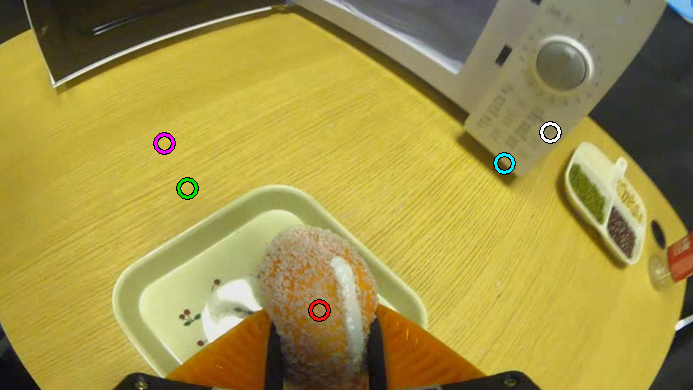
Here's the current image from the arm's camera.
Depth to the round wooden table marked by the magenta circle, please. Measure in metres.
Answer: 0.211
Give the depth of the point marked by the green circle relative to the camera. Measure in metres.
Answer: 0.196
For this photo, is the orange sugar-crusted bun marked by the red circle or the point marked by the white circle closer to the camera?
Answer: orange sugar-crusted bun marked by the red circle
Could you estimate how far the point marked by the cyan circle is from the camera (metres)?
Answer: 0.254
